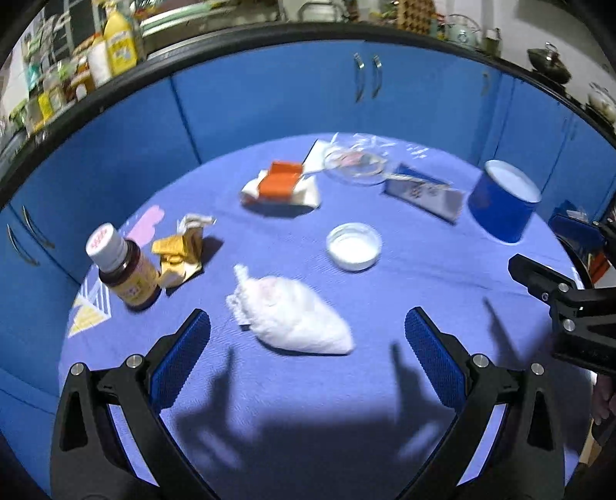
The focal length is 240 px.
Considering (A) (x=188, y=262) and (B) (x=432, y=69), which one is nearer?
(A) (x=188, y=262)

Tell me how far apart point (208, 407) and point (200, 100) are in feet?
1.262

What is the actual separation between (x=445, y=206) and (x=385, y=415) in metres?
0.182

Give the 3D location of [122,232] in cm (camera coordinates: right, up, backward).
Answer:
(-22.8, 1.8, -22.7)

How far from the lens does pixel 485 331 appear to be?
0.130 metres

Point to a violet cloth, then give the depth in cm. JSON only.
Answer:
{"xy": [308, 404], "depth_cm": 11.8}

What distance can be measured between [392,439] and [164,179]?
44.1 centimetres

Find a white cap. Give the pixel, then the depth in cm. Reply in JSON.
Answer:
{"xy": [107, 248], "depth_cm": 12.1}

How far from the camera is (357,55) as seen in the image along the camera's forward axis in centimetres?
35.3

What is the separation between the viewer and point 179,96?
26.5 centimetres

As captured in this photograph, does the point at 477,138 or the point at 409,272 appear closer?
the point at 409,272

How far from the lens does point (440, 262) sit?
173 millimetres

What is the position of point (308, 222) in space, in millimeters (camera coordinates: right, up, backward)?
(1, 22, -211)

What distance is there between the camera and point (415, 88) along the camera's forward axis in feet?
1.630

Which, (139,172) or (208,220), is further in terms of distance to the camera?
(139,172)

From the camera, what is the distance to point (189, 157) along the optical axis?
1.129 ft

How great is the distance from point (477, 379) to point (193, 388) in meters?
0.157

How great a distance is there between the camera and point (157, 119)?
0.268 metres

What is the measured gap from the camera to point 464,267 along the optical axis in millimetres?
167
